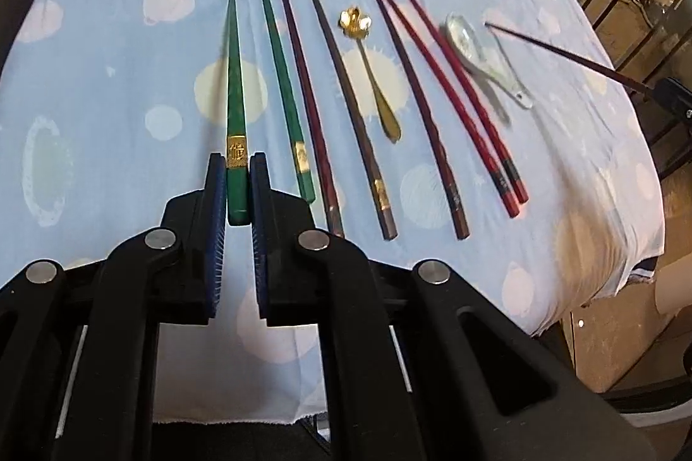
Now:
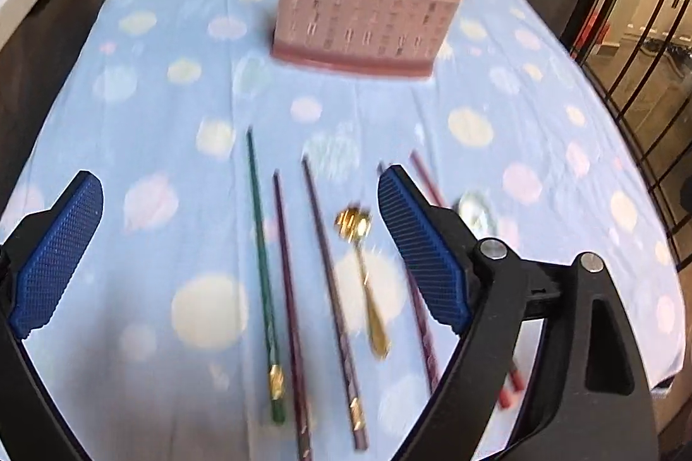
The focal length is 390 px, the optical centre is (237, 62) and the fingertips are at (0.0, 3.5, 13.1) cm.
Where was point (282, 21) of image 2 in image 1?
out of view
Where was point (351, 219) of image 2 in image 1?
[353, 17]
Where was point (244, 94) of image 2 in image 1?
out of view
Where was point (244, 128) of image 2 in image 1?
out of view
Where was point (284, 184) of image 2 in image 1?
out of view
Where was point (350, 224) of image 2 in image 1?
[353, 21]
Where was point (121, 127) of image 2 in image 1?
out of view
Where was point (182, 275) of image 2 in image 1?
[202, 60]
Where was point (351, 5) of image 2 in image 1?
out of view
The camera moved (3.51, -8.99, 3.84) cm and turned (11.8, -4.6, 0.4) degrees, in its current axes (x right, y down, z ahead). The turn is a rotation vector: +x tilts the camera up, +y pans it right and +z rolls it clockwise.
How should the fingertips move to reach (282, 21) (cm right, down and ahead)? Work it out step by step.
In image 1: out of view, so can't triangulate
Estimated depth ~ 37.8 cm
Right of the camera = (x - centre x) * depth / focal length = (282 - 237) * 37.8 / 390 = 4.4 cm
Down from the camera = (y - centre y) * depth / focal length = (21 - 62) * 37.8 / 390 = -4.0 cm
From the fingertips = (right, down, depth) - fingertips = (4.4, -4.0, 37.8) - (0.0, 3.5, 13.1) = (4.4, -7.5, 24.7) cm
Would the fingertips close on that exact spot? no
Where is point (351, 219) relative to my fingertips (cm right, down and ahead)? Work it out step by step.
In image 1: (353, 17)
Lens distortion: too large to triangulate
Estimated depth ~ 26.2 cm
Right of the camera ~ 8.4 cm
Down from the camera ~ 11.6 cm
From the fingertips = (right, down, depth) - fingertips = (8.4, 11.6, 26.2) - (0.0, 3.5, 13.1) = (8.4, 8.1, 13.1) cm
Would the fingertips close on that exact spot? no
